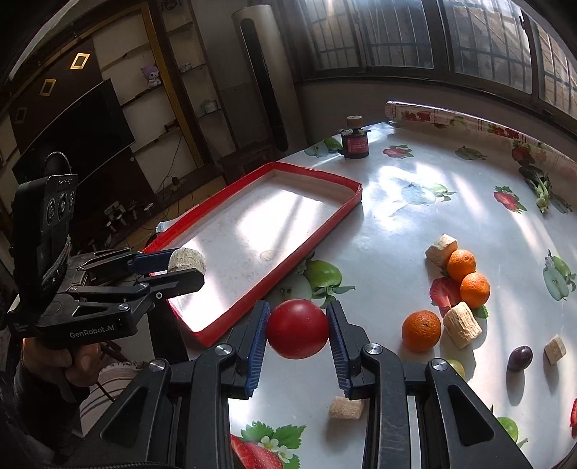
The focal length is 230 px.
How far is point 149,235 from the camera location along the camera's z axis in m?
1.608

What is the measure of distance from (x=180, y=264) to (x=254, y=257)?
0.414ft

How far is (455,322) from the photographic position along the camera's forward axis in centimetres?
14.4

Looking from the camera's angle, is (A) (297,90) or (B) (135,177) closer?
(B) (135,177)

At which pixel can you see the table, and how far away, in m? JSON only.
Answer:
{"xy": [418, 187], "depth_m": 0.332}

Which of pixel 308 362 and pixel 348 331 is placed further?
pixel 308 362

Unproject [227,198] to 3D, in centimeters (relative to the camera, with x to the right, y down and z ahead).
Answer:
(-10.8, -6.5, 39.1)

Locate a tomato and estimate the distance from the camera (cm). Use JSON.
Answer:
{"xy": [298, 328], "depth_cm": 9.8}

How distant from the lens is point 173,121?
1679mm

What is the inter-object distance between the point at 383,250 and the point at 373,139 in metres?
0.396

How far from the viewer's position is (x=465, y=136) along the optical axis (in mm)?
414

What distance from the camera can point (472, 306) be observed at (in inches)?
6.13

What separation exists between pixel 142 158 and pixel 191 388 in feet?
7.312

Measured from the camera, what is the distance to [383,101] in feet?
4.298

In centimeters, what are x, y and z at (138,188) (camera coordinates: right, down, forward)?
(-140.0, -45.2, 174.9)

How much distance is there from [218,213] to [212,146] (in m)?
1.860

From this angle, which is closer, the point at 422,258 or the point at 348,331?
the point at 348,331

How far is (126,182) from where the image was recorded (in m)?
1.654

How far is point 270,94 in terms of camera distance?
1678 mm
